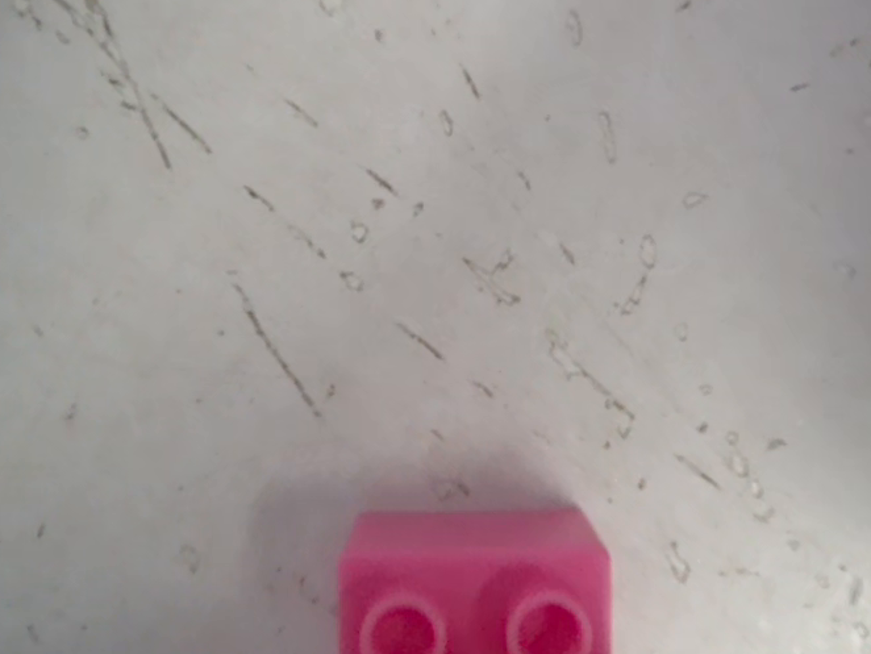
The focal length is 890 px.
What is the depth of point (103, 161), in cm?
11.9
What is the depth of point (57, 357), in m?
0.119
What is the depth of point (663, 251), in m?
0.122
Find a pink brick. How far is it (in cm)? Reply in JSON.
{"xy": [475, 596], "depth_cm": 9.8}
